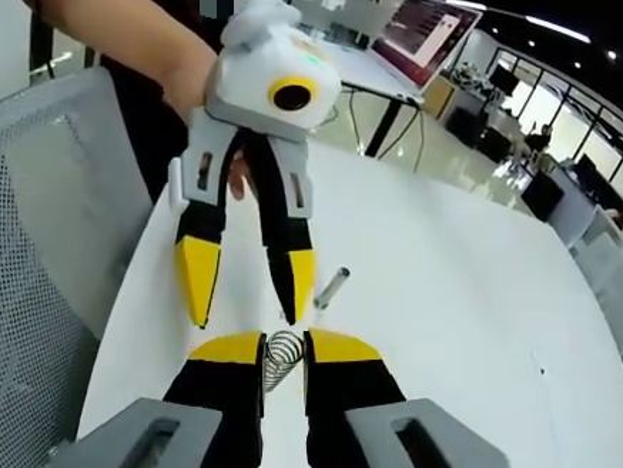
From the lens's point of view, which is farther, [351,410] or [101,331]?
[101,331]

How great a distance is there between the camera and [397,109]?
79.9 cm

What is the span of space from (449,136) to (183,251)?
5169 mm

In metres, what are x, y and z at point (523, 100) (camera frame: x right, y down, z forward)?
(4.095, -2.299, 4.234)

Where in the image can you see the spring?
[287,357]

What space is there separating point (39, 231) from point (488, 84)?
5718 millimetres

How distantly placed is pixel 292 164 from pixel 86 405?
0.24 m

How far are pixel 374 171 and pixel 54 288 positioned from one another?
551 millimetres

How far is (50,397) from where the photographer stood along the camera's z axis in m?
0.14

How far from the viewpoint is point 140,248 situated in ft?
0.89

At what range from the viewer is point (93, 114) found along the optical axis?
0.670 feet

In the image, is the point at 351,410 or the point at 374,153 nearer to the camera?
the point at 351,410

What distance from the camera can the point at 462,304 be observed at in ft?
1.31

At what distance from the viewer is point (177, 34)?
187 mm

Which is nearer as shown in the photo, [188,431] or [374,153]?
[188,431]

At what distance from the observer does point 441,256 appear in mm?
462

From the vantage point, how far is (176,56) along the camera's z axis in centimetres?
19.0

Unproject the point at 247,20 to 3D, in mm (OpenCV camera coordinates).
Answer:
(-33, -119, 137)
